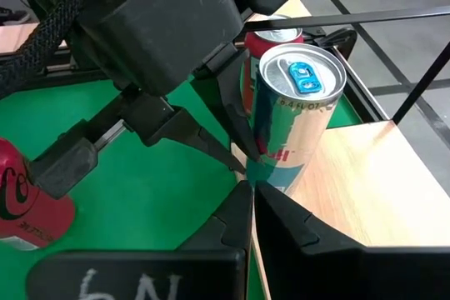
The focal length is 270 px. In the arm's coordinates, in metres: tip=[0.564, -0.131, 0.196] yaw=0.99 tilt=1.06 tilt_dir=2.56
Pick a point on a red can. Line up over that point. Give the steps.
Red can: pixel (8, 196)
Where the gripper would land: (241, 296)
Gap right in the image ≈ -0.175 m
Gap up in the image ≈ 0.044 m
Image right, in the arm's axes = (cos(yaw), sin(yaw)) = (cos(0.99), sin(0.99)) = (0.549, 0.836)
Image up, in the arm's axes = (-sin(yaw), cos(yaw)) = (-0.836, 0.549)
Move = gap right × image right + gap up × image up = -0.175 × (0.549, 0.836) + 0.044 × (-0.836, 0.549) = (-0.133, -0.122) m
Target = tip + move = (0.564, -0.131) + (-0.133, -0.122) = (0.431, -0.253) m
Distance to move = √((-0.133)² + (-0.122)²) = 0.180 m
Lined up already (within 0.02 m)? 0.180 ≥ 0.02, so no
